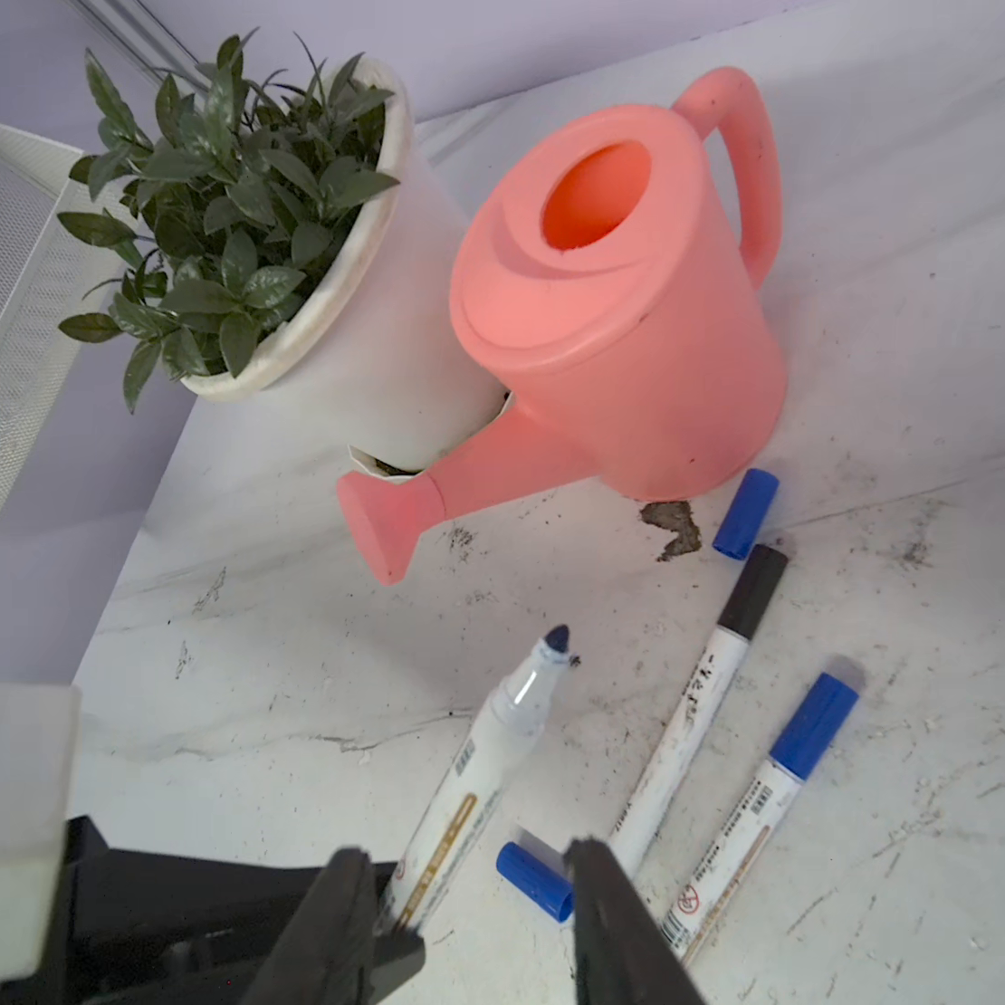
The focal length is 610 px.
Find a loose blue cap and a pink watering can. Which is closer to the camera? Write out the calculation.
Loose blue cap: at (746, 512), depth ≈ 24.7 cm
Pink watering can: at (621, 301), depth ≈ 18.1 cm
Depths: 18.1 < 24.7
Closer to the camera: pink watering can
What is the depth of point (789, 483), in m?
0.251
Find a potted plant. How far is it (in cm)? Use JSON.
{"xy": [244, 215], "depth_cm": 23.2}
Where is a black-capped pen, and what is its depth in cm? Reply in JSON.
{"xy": [701, 725], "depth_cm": 23.3}
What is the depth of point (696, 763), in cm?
24.1
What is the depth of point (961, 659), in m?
0.202
